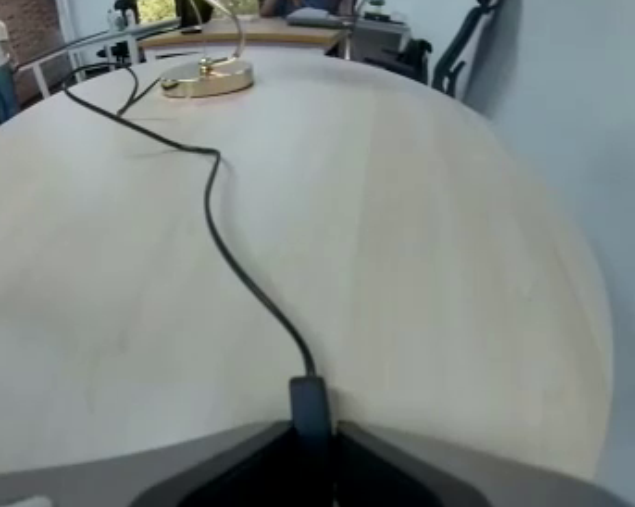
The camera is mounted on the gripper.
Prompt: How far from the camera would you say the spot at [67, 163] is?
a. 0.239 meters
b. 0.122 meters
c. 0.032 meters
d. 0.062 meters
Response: a

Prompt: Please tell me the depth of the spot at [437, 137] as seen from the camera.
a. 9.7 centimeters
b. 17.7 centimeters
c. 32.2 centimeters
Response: c

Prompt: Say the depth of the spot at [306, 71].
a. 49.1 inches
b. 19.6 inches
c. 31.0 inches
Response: b

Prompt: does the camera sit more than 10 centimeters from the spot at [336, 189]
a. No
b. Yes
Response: b

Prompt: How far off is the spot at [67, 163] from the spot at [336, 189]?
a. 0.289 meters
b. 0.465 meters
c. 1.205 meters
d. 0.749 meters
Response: a

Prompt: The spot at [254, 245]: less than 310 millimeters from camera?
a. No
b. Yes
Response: b

